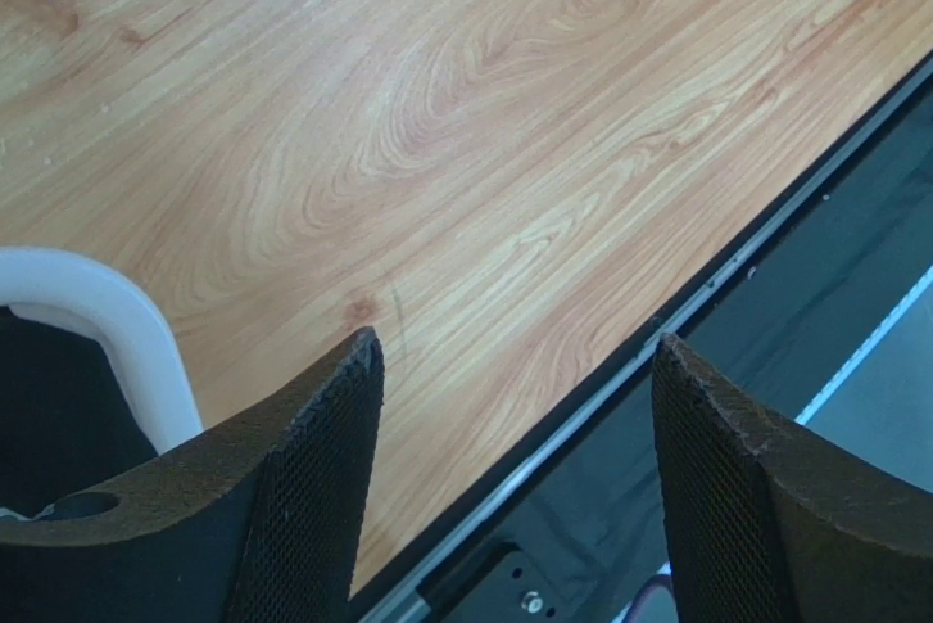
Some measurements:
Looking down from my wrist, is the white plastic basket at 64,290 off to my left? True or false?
True

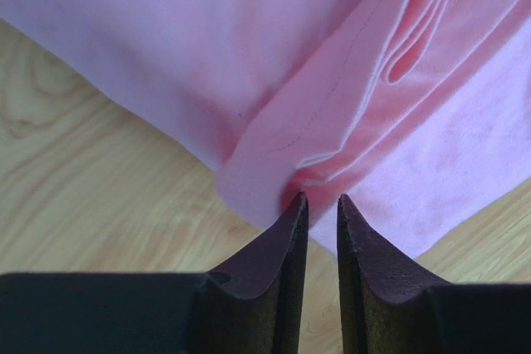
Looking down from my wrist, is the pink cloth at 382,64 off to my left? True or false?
False

